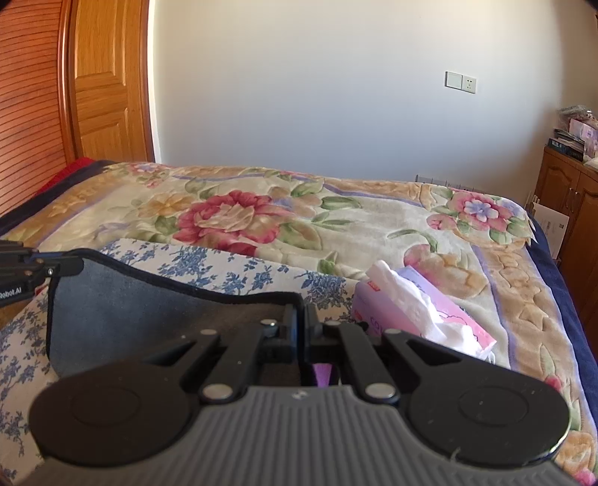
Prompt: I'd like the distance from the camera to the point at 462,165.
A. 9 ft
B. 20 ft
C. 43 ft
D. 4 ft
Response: D

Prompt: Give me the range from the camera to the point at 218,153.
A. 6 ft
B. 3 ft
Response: A

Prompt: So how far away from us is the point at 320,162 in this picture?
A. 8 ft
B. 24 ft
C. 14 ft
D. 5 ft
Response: D

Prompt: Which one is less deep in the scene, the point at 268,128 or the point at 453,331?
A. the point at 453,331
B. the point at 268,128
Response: A

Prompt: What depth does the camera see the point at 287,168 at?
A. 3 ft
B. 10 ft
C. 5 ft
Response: C

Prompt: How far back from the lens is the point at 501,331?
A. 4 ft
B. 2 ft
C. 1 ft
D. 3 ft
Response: C

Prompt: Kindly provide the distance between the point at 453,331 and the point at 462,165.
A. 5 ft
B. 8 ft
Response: A

